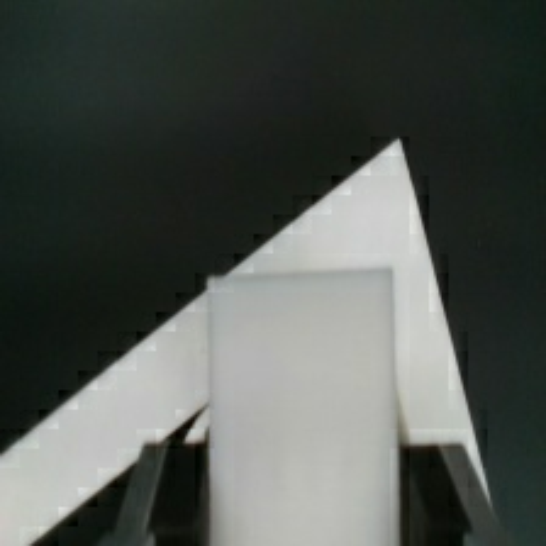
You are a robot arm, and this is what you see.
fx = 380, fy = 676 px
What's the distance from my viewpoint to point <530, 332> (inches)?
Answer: 6.3
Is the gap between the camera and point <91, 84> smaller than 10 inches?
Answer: yes
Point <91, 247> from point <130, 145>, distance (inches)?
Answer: 1.2
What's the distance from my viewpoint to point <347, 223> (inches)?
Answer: 5.2
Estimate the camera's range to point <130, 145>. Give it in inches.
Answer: 6.4
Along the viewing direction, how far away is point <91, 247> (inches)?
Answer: 6.4
